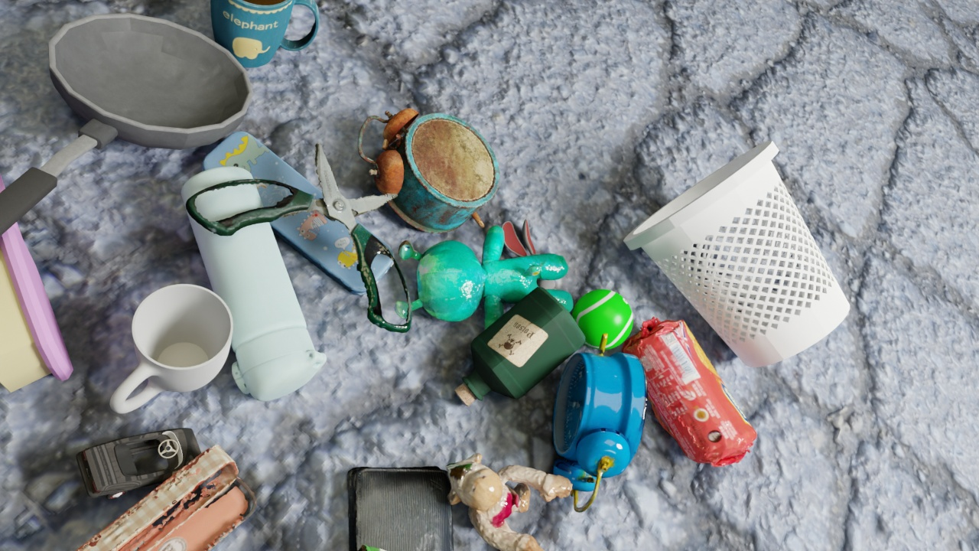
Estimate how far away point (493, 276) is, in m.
0.679
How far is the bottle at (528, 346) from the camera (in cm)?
68.4
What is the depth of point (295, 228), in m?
0.680
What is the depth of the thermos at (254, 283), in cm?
62.4
